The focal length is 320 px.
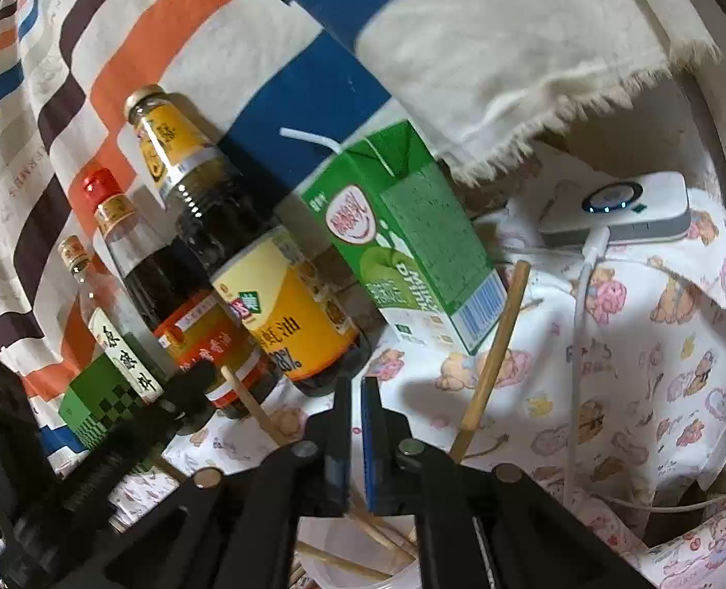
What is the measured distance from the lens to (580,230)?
0.133 m

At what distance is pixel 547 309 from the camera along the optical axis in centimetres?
13.0

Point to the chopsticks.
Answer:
(381, 533)

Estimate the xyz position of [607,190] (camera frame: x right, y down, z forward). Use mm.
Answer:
(145, -63, 137)

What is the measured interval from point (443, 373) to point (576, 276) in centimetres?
8.2

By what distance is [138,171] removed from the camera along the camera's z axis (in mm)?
187

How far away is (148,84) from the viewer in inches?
5.95

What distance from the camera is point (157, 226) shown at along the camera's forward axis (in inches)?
9.13

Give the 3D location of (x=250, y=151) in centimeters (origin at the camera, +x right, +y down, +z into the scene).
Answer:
(-7.4, -9.5, 18.4)

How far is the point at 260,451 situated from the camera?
203mm

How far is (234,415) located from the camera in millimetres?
233

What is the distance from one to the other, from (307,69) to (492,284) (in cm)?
16.2

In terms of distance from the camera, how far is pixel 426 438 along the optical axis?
0.521ft

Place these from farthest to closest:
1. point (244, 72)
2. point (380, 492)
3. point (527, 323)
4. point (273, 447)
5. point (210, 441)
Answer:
point (210, 441) > point (273, 447) > point (244, 72) > point (527, 323) > point (380, 492)

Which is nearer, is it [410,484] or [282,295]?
[410,484]

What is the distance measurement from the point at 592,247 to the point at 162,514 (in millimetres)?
187

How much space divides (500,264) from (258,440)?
0.198 m

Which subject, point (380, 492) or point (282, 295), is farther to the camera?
point (282, 295)
